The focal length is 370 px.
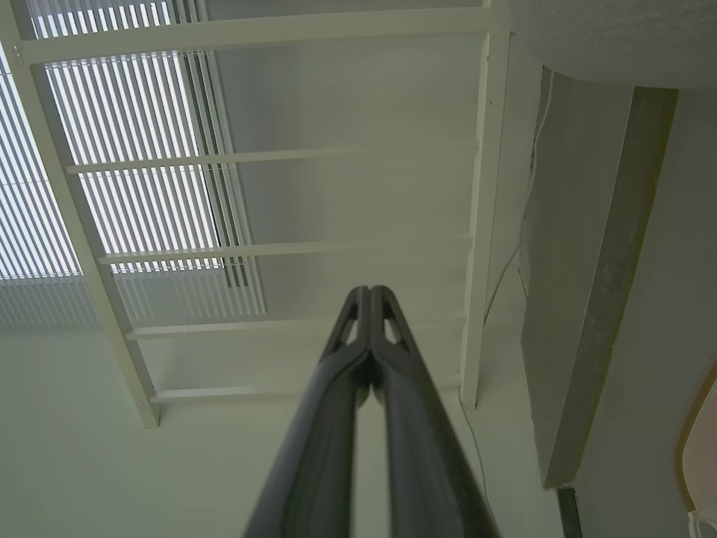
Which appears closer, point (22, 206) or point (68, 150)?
point (68, 150)

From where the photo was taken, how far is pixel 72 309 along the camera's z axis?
1.148 metres

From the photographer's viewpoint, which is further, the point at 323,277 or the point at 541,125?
the point at 323,277

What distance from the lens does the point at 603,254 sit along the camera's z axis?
2.109 ft

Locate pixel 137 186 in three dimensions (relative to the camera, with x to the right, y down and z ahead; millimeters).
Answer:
(-526, -198, 858)

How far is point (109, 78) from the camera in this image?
30.30 inches

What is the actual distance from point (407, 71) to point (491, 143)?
0.349 meters

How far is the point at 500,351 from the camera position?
1.023m

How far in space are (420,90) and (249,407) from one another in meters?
0.963

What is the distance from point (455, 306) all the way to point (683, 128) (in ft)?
2.308

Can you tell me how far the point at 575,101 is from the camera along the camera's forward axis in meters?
0.688

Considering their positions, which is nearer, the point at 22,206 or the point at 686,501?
the point at 686,501

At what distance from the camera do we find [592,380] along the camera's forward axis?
29.87 inches

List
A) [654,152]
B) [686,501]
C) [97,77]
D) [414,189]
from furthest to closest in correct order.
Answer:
[414,189]
[97,77]
[654,152]
[686,501]

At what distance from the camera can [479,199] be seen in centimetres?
74.6

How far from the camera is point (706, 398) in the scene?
37.1cm

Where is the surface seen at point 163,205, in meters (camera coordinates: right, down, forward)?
(-0.477, -0.158, 0.887)

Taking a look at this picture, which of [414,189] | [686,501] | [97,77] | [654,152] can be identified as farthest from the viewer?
[414,189]

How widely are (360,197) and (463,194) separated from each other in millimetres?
288

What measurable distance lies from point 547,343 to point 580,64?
0.716 meters

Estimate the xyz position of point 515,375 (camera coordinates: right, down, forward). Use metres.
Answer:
(0.439, 0.295, 1.001)

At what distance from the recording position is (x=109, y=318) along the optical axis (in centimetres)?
85.3

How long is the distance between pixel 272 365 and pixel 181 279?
358 mm
